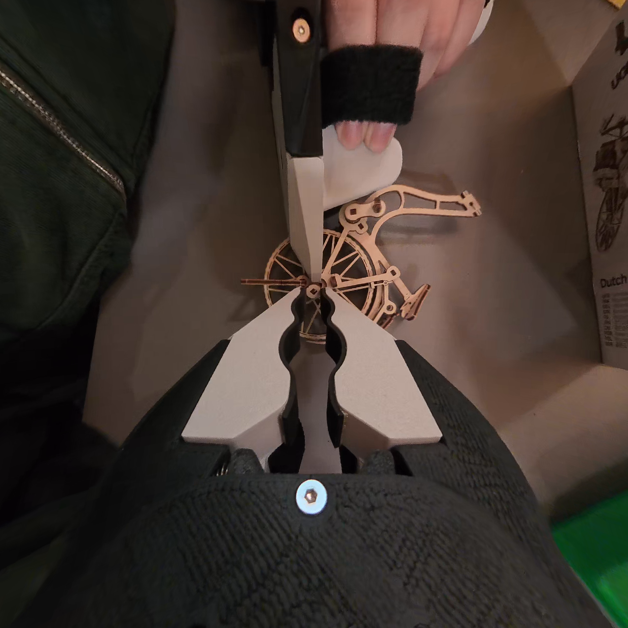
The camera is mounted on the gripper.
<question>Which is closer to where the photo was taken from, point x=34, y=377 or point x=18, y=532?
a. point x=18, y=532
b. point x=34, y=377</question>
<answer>a</answer>
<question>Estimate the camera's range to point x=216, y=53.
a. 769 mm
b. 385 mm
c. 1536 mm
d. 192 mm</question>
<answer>d</answer>
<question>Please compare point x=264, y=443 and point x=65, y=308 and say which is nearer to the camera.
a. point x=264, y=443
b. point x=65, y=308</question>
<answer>a</answer>
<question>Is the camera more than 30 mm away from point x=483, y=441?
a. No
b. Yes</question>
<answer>b</answer>
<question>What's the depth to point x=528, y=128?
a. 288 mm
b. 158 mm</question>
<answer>b</answer>
